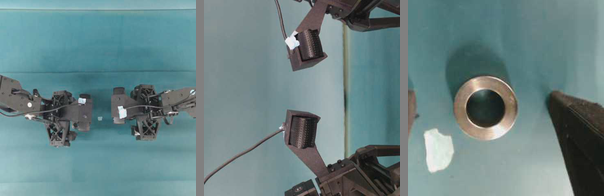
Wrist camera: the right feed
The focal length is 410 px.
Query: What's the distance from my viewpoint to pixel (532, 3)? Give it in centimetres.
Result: 15
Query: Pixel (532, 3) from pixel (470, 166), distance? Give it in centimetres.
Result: 7
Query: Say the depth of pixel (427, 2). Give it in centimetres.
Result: 15
